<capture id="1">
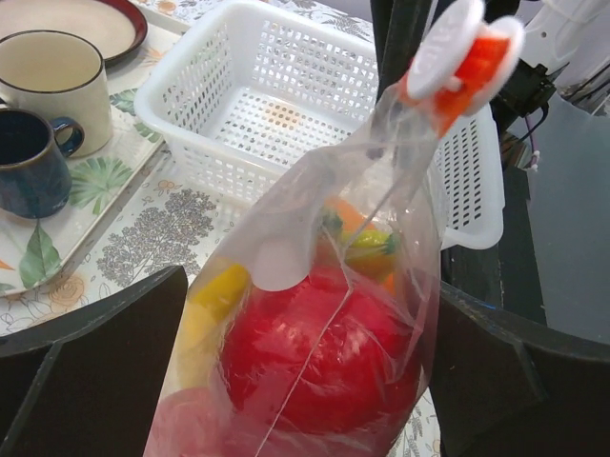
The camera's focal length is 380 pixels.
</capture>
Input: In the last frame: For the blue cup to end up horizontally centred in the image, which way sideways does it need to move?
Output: right
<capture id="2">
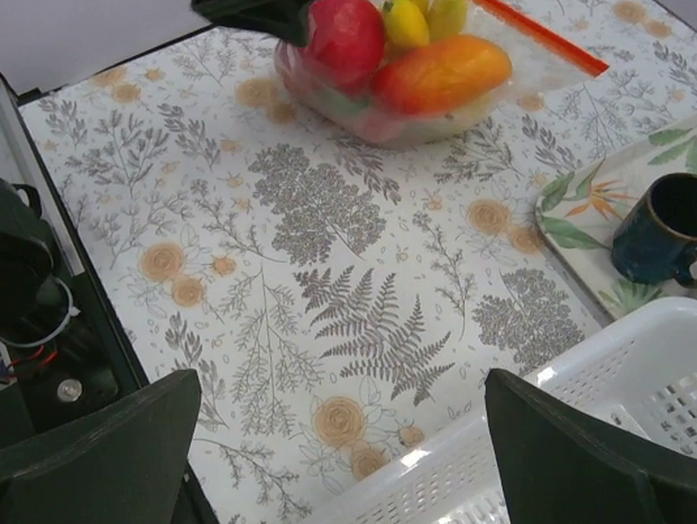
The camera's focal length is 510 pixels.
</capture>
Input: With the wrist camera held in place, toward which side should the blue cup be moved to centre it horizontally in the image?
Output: left
